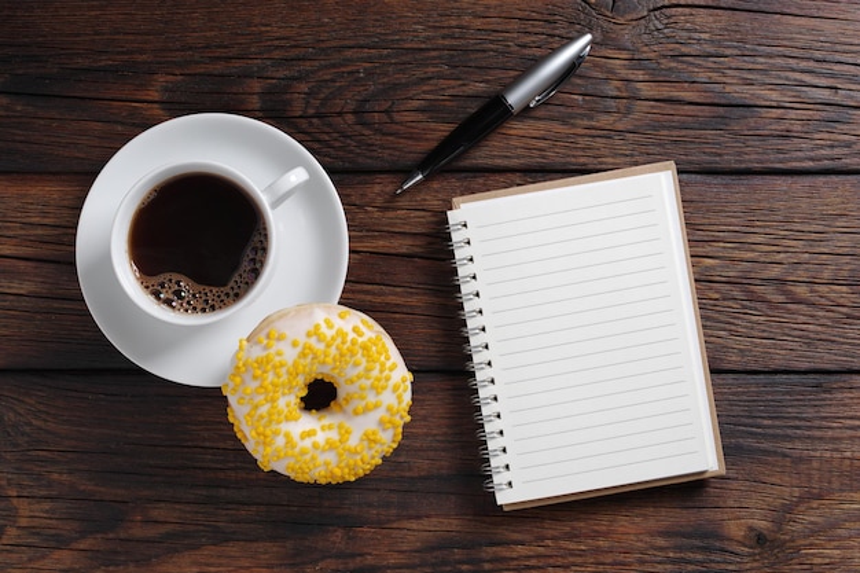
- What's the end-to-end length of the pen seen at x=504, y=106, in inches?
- It comes to about 5 inches.
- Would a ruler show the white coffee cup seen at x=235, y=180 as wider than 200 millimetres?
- no
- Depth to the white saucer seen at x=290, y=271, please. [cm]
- About 78 centimetres from the camera.
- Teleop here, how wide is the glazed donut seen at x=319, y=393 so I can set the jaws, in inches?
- 4 inches or so.
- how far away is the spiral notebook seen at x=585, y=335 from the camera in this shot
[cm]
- The camera is 81 centimetres from the spiral notebook seen at x=585, y=335.
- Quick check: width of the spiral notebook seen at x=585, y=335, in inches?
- My estimate is 5 inches.
